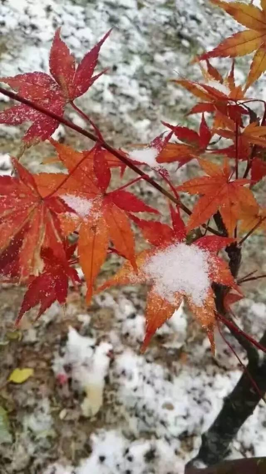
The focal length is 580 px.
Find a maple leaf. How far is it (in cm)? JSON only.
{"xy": [97, 208], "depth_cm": 26.0}
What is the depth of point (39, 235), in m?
0.230
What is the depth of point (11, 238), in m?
0.234
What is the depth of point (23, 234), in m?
0.234
